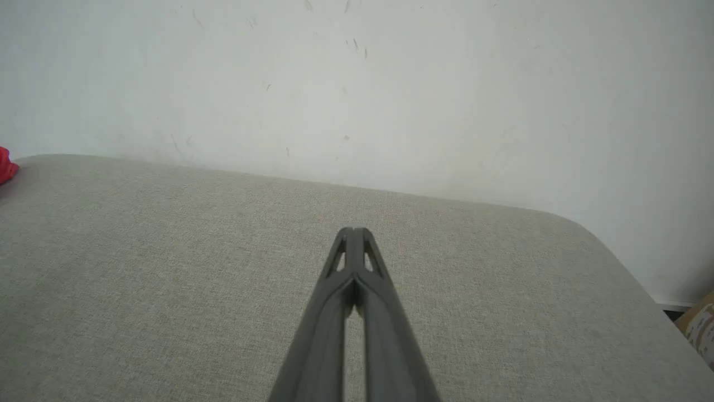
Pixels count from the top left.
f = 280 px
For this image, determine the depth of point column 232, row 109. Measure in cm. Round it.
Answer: 56 cm
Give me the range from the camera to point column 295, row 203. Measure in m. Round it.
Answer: 0.41 m
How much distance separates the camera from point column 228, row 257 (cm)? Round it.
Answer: 30 cm
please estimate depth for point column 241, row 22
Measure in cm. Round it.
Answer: 46 cm
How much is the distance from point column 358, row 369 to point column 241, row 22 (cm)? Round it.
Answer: 54 cm
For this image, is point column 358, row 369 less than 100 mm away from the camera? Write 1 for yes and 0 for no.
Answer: 0
